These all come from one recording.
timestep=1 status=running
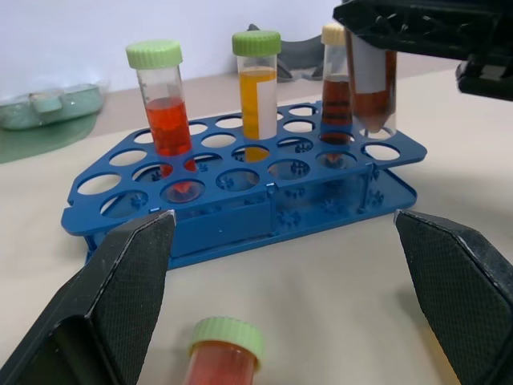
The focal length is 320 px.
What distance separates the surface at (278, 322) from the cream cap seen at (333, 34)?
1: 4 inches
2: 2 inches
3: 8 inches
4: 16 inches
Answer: 3
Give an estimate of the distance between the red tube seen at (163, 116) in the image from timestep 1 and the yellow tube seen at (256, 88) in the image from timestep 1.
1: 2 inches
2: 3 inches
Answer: 2
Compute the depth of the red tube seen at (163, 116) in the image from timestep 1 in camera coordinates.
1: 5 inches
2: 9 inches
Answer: 2
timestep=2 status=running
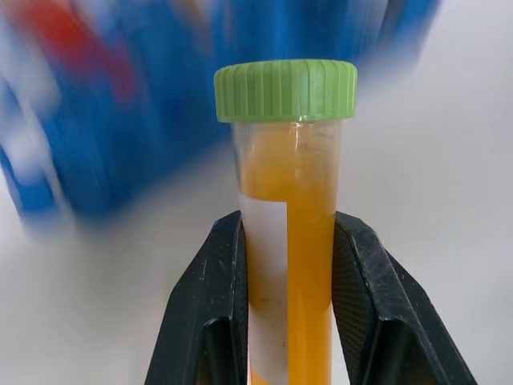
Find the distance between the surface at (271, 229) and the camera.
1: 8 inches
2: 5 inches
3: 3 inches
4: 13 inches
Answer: 3
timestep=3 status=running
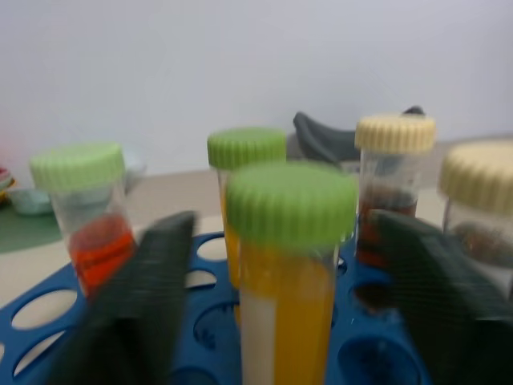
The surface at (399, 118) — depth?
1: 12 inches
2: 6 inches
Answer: 2
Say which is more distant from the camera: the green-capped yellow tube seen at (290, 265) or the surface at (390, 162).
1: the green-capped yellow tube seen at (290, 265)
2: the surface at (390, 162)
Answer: 2
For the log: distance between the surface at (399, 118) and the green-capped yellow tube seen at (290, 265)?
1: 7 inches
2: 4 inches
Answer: 2
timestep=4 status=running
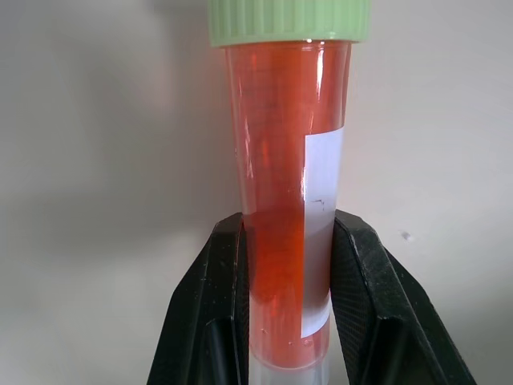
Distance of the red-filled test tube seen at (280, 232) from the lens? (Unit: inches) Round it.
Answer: 3 inches.
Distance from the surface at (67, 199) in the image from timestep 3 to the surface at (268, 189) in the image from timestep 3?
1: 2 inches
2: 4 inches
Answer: 2
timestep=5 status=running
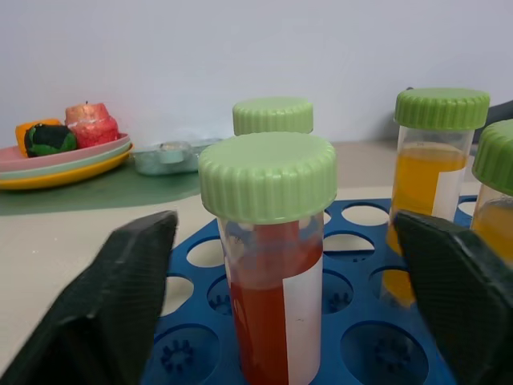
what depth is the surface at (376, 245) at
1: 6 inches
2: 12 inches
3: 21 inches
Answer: 1
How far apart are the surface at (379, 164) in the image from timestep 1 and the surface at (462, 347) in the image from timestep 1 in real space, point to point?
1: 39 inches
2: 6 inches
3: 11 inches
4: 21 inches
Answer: 2
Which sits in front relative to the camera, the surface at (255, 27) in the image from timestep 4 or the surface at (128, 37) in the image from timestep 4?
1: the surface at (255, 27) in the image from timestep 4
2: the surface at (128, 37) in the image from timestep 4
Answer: 1
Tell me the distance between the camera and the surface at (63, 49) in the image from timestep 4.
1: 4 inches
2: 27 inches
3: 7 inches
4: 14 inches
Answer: 1
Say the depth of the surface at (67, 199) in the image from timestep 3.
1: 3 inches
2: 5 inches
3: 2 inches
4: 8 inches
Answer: 2
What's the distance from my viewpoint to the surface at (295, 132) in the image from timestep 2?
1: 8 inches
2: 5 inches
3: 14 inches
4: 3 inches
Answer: 4
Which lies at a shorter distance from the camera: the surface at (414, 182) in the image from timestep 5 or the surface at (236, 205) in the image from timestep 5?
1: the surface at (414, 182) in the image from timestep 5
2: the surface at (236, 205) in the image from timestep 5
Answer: 2
